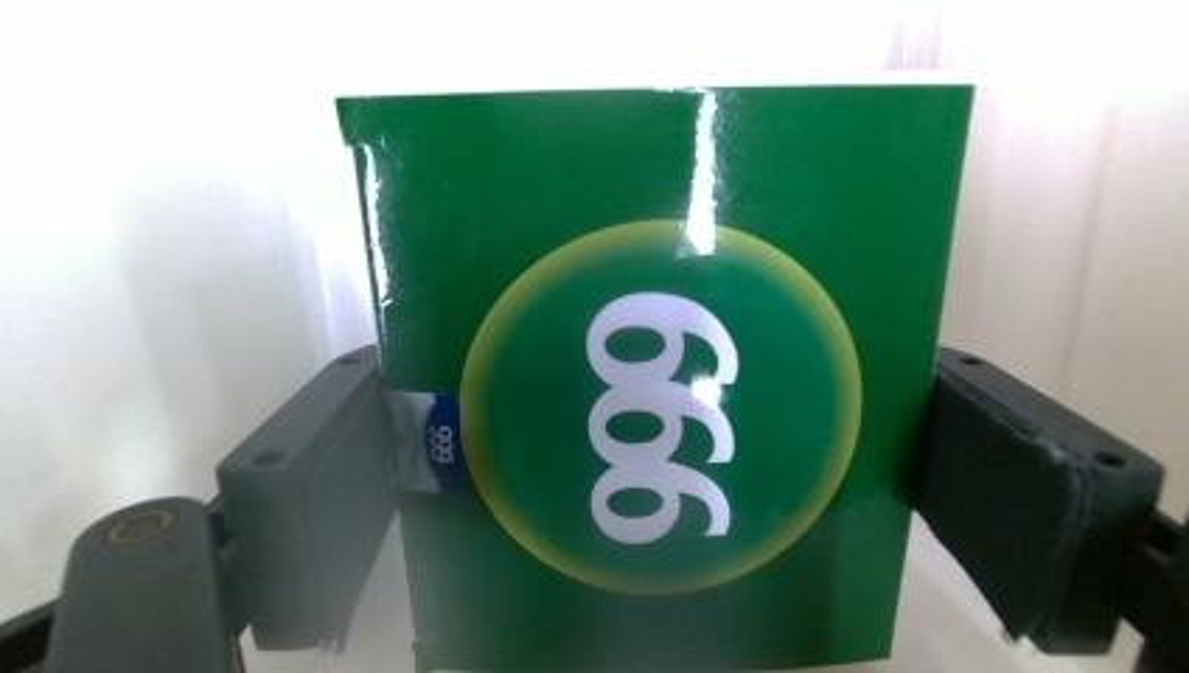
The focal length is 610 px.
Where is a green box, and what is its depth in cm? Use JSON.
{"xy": [657, 256], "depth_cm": 7.5}
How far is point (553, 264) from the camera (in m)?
0.075
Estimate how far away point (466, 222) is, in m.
0.074
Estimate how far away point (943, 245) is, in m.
0.075
